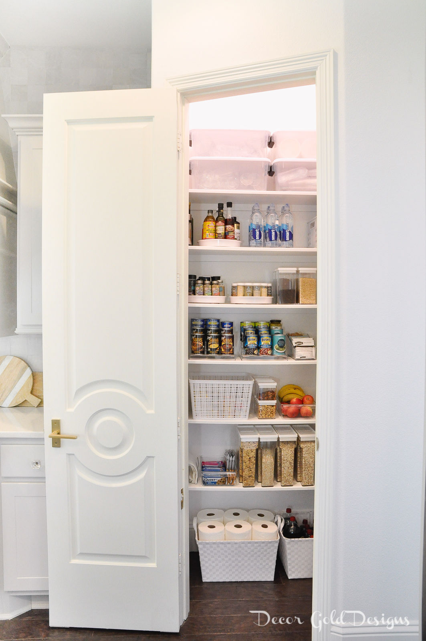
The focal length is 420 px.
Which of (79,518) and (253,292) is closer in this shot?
(79,518)

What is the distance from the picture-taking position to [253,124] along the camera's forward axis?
2582 mm

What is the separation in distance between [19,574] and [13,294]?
4.73 ft

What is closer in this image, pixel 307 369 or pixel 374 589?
pixel 374 589

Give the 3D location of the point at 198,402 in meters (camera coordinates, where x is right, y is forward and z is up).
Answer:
(-0.08, 2.31, -0.46)

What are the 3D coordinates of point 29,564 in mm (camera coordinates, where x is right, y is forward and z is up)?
(-893, 2031, -1191)

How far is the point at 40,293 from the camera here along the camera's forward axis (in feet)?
7.52

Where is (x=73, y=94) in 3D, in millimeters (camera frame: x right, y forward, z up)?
(-601, 1795, 973)

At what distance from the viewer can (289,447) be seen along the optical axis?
2.34 m

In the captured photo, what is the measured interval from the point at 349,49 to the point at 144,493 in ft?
6.56

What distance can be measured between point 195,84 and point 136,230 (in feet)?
2.23

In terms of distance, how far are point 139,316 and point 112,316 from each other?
119mm

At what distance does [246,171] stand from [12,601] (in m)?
2.54

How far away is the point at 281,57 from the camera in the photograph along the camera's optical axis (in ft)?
5.49

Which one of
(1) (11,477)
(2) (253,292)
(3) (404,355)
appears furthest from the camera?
(2) (253,292)

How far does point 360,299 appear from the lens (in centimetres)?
163

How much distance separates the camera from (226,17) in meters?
1.74

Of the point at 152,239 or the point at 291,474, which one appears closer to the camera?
the point at 152,239

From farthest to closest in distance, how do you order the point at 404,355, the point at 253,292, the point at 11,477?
the point at 253,292
the point at 11,477
the point at 404,355

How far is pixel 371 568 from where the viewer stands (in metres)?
1.66

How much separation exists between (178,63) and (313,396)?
1.96 meters

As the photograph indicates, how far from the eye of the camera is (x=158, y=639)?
1.83m

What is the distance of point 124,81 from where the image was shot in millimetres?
2584
